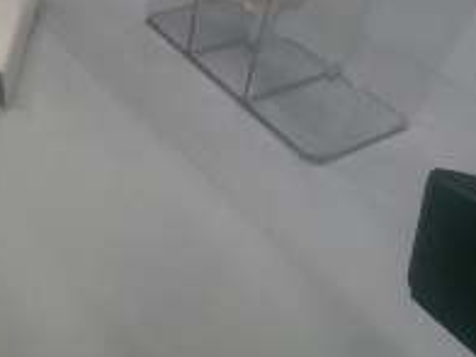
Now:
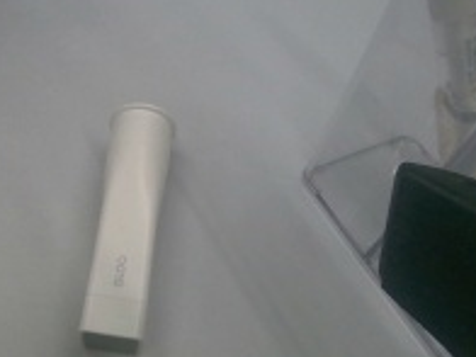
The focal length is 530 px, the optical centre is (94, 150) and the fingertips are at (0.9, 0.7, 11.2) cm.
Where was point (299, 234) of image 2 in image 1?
[140, 48]
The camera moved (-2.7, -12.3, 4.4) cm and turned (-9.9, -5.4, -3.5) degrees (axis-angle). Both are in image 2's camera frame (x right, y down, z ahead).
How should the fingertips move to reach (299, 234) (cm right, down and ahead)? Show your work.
In image 1: (140, 48)
Lens distortion: small
With the camera's turn undone = (140, 48) rotated by (9.9, 5.4, 3.5) degrees = (204, -49)
Parallax in y = -49 - 234 = -283 px
Pixels from centre = -49 - 150 = -199 px
Depth = (focal length * move down - pixels from centre * move ahead) / parallax = (530 * (-12.3) - (-199) * 4.4) / (-283) = (-6519 - (-875.6)) / (-283) = -5643.4 / (-283) = 19.9 cm
Right of the camera = (x - centre x) * depth / focal length = (299 - 94) * 19.9 / 530 = 7.7 cm
Down from the camera = (y - centre y) * depth / focal length = (234 - 150) * 19.9 / 530 = 3.2 cm
From the fingertips = (right, down, depth) - fingertips = (7.7, 3.2, 19.9) - (0.9, 0.7, 11.2) = (6.8, 2.5, 8.7) cm
Would the fingertips close on that exact spot? no
